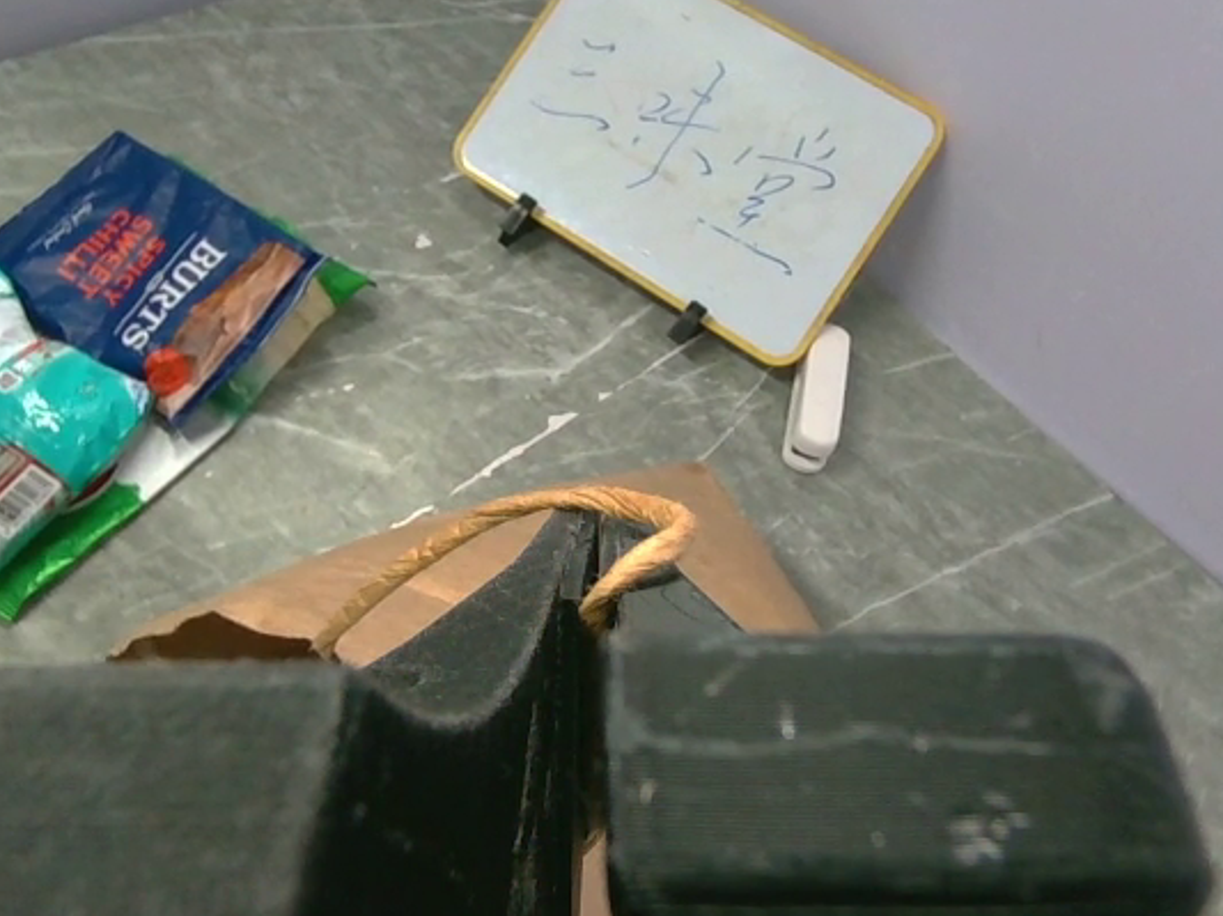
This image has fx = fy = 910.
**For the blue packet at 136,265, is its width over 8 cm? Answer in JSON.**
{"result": true}

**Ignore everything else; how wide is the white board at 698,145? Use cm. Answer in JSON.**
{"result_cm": 20.9}

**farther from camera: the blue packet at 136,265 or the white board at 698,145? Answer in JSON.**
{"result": "white board"}

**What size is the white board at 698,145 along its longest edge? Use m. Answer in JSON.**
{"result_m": 0.293}

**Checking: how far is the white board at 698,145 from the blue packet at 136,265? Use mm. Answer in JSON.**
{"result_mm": 376}

